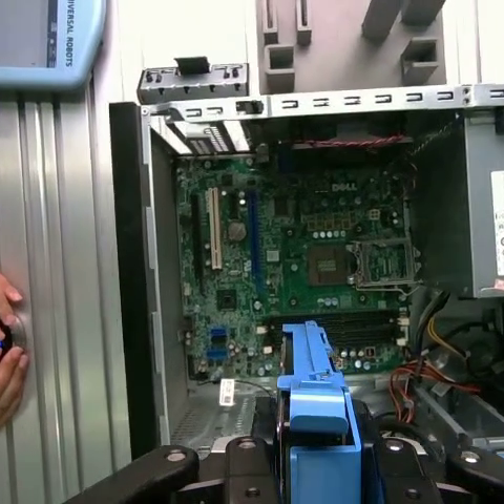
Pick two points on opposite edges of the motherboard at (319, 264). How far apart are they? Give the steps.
Physical size ≈ 24.6 cm
Opposite edges: (182, 269), (414, 261)
Apparent size = sqrt((414 - 182)^2 + (269 - 261)^2) = 232 px
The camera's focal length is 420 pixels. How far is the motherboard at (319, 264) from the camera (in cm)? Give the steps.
Distance = focal length * physical size / apparent size = 420 * 24.6 / 232 = 44.5 cm
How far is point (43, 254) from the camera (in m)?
0.468
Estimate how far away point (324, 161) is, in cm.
37.8
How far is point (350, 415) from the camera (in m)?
0.135
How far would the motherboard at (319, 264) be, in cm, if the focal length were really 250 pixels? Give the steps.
Distance = focal length * physical size / apparent size = 250 * 24.6 / 232 = 26.5 cm
